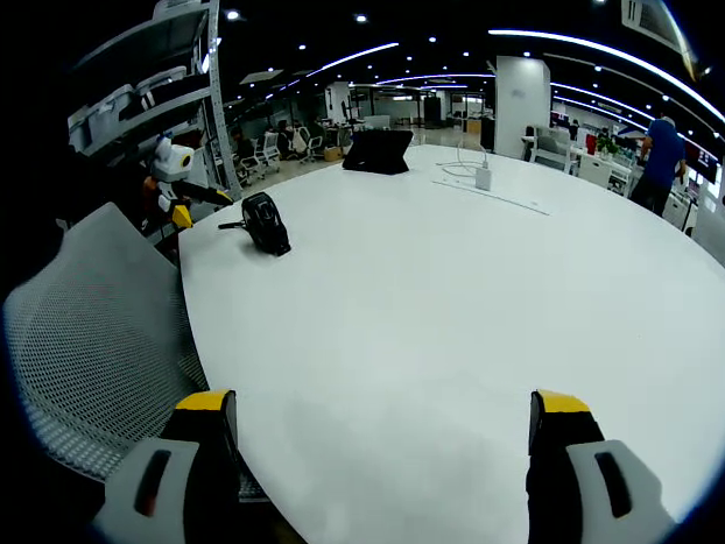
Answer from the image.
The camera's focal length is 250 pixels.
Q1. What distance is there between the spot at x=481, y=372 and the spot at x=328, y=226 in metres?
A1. 0.333

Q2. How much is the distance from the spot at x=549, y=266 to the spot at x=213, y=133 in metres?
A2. 1.577

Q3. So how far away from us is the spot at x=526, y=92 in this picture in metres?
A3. 3.286

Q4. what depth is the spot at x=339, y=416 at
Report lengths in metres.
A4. 0.160

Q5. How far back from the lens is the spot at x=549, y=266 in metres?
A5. 0.264

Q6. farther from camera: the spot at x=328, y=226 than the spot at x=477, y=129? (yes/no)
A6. no

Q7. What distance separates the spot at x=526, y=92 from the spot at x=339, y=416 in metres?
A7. 6.060

